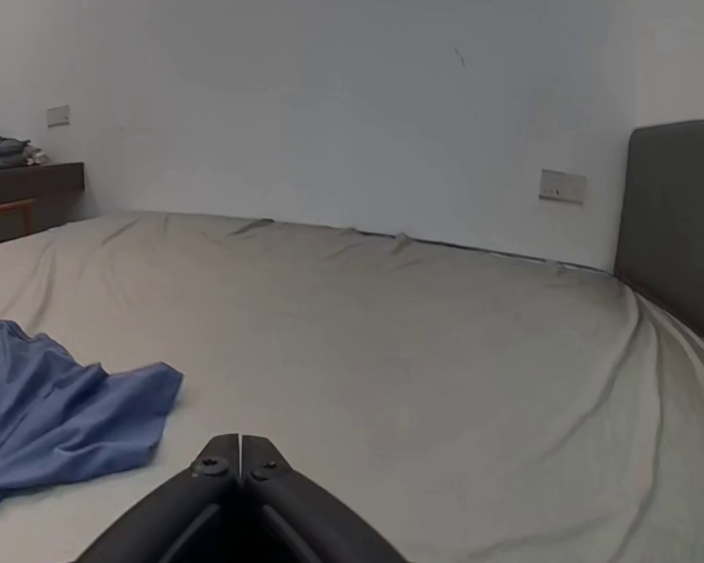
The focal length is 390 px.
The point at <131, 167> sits 146.8 centimeters from the camera.
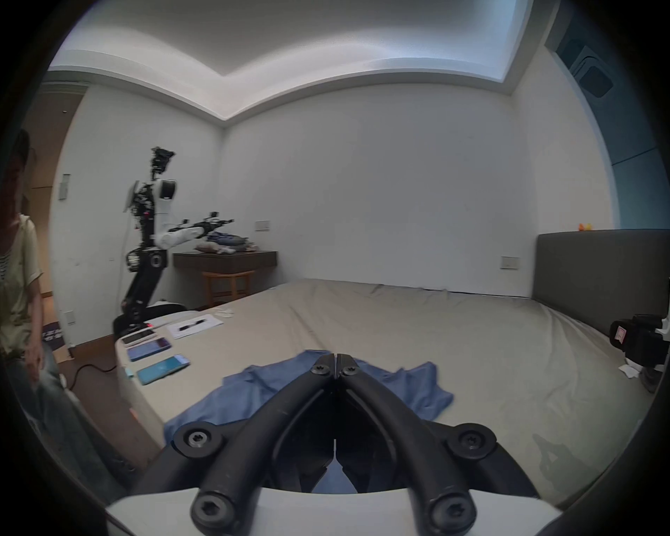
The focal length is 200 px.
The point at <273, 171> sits 174.2 centimeters from the camera.
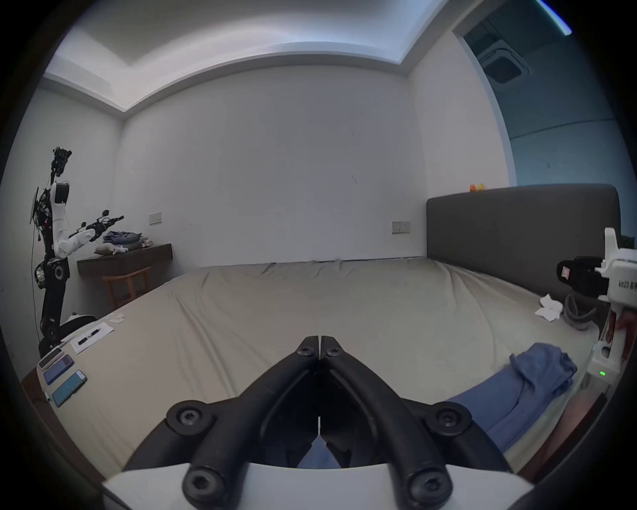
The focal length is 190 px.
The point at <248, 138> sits 125.4 centimeters from the camera.
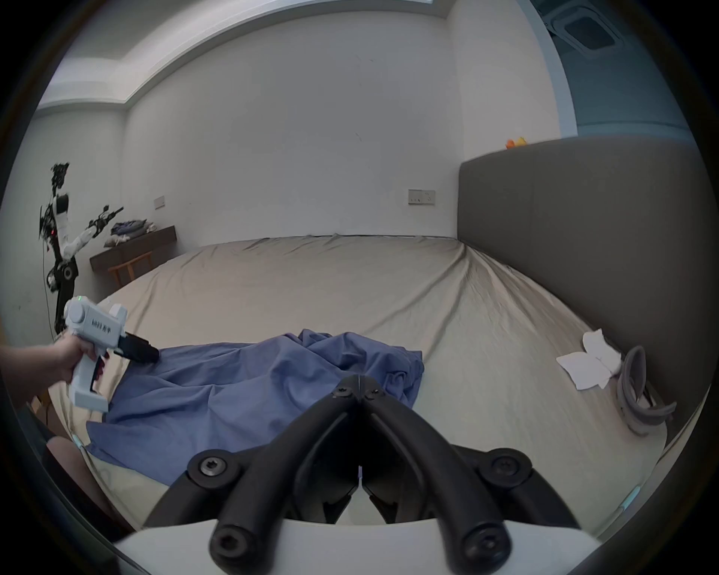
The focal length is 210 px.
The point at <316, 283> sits 64.6 centimeters from the camera.
